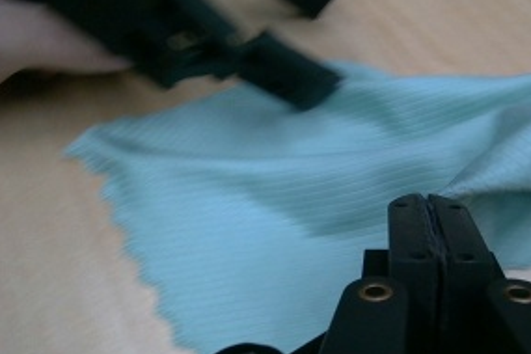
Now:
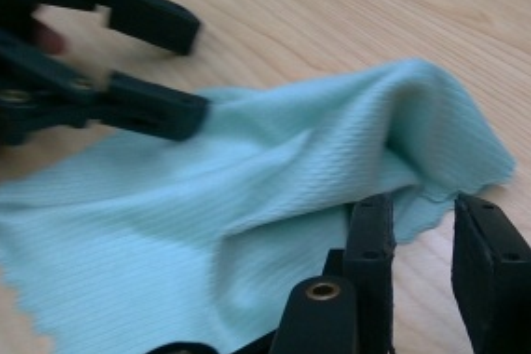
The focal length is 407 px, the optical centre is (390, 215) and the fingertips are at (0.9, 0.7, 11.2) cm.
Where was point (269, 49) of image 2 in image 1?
[399, 29]
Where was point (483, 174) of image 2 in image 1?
out of view
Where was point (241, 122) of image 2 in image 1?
[372, 105]
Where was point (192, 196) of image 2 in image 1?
[319, 176]
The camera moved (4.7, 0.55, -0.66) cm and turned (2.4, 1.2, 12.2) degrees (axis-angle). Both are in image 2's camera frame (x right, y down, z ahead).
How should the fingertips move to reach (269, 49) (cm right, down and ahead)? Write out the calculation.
Same point in image 1: (399, 29)
Lens distortion: small
Corrected for the turn = (399, 29) rotated by (-2.4, -1.2, -12.2) degrees = (353, 52)
Disparity in x = 353 − 269 = 84 px
Pixels from centre = 353 − 390 = -37 px
Depth = (focal length × move right − pixels from centre × move ahead) / disparity = (407 × 4.7 − (-37) × (-0.66)) / 84 = (1912.9 − 24.42) / 84 = 1888.48 / 84 = 22.5 cm
Right of the camera ≈ -6.8 cm
Down from the camera ≈ -9.3 cm
From the fingertips = (right, down, depth) − fingertips = (-6.8, -9.3, 22.5) − (0.9, 0.7, 11.2) = (-7.7, -10.0, 11.3) cm
Between the fingers? no
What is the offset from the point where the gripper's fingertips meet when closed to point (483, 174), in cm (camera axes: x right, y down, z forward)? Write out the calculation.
Same point in image 1: out of view, so can't triangulate
Depth ≈ 17.2 cm
Right of the camera = (x − centre x) × depth / focal length = (483 − 390) × 17.2 / 407 = 3.9 cm
Down from the camera = (y − centre y) × depth / focal length = (174 − 215) × 17.2 / 407 = -1.7 cm
From the fingertips = (right, down, depth) − fingertips = (3.9, -1.7, 17.2) − (0.9, 0.7, 11.2) = (3.0, -2.4, 6.0) cm
Between the fingers? no
